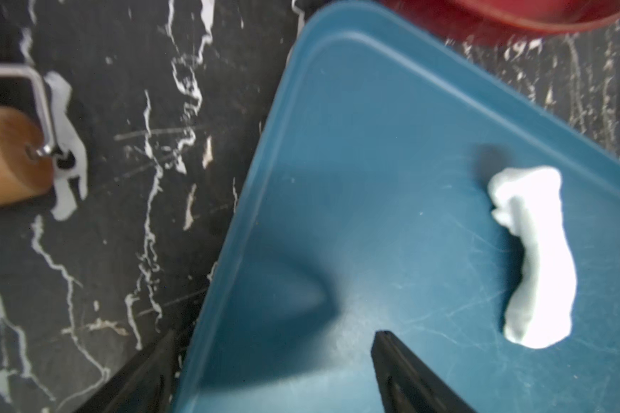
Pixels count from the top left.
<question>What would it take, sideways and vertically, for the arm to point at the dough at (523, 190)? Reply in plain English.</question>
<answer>To face the dough head-on, the hand should translate 0.121 m to the right and 0.043 m up.</answer>
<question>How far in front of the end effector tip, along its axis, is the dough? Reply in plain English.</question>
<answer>Projected onto the approach axis, the distance from the fingertips to the dough comes to 0.046 m.</answer>
